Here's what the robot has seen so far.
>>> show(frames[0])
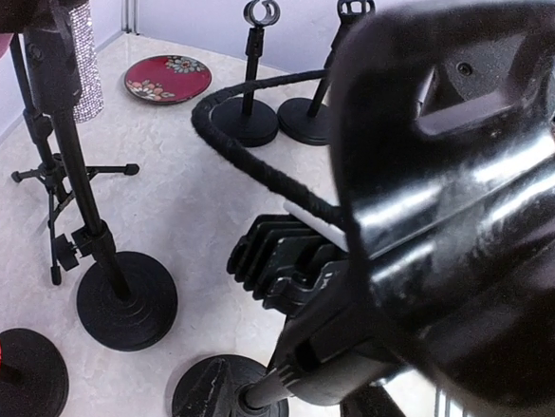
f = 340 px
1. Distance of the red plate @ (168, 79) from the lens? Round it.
0.56 m
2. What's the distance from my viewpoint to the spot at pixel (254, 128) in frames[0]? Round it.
0.51 m
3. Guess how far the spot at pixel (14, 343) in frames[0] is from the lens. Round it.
0.25 m
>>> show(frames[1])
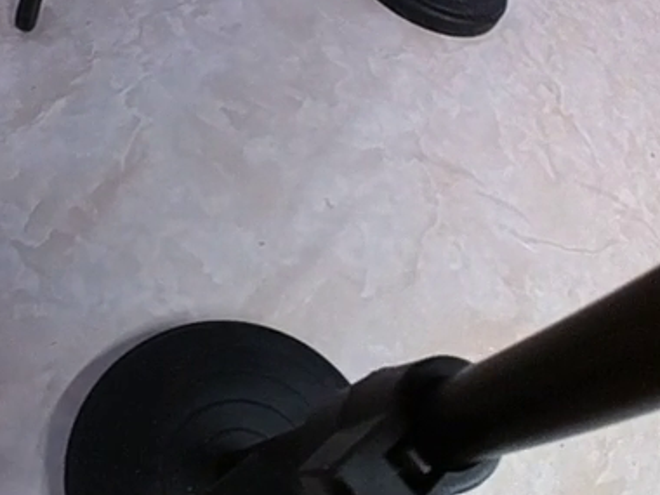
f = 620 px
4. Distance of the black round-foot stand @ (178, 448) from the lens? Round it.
0.19 m
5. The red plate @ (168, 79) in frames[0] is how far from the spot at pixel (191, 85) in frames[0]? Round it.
0.05 m
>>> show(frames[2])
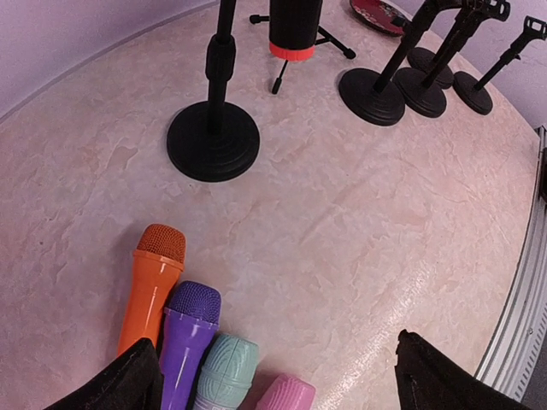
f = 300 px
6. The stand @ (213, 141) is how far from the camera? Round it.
0.33 m
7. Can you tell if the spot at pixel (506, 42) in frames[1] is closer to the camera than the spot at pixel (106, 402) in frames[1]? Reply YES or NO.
NO
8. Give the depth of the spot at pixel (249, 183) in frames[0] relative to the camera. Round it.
0.47 m
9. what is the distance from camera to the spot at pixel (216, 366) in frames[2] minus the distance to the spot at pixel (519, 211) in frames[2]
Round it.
-0.21 m
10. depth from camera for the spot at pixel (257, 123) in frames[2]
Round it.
0.37 m
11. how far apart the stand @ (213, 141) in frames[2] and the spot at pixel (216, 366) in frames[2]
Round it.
0.23 m
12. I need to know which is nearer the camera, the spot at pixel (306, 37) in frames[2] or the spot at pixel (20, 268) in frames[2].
the spot at pixel (306, 37) in frames[2]
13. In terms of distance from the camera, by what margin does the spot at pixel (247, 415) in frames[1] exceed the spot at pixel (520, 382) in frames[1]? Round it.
0.14 m
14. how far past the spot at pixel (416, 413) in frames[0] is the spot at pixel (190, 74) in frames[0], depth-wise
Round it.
0.26 m
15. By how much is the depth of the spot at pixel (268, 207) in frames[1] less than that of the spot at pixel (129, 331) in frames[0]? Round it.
0.04 m
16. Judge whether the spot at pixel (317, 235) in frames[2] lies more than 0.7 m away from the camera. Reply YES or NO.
NO
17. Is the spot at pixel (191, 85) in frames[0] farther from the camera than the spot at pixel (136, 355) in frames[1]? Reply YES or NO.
YES
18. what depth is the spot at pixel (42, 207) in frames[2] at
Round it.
0.27 m
